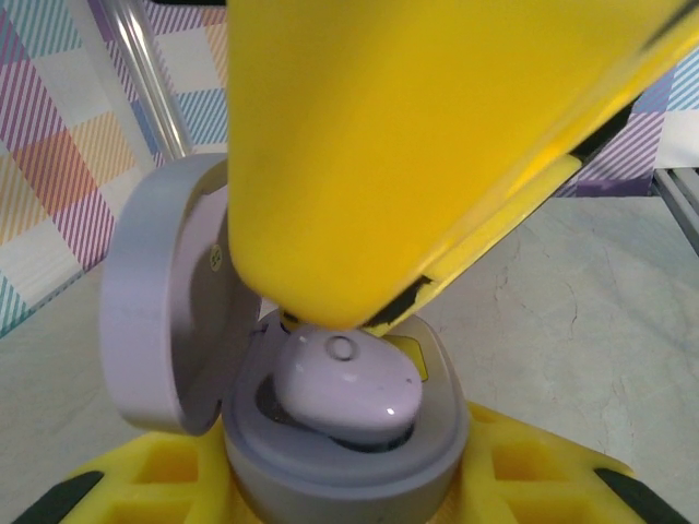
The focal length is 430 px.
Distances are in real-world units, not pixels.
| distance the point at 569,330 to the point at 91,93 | 26.9 inches |
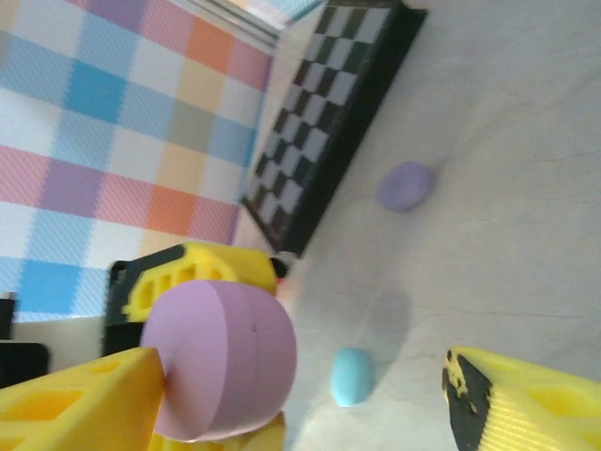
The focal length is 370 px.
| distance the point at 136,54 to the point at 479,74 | 23.7 inches |
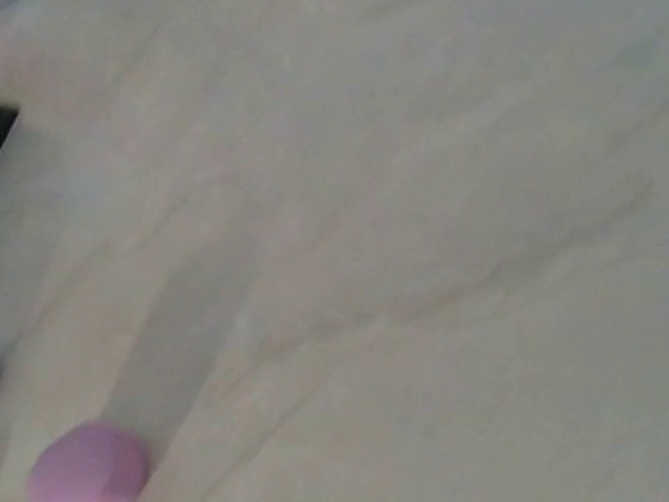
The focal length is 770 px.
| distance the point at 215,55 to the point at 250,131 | 2.7 inches |
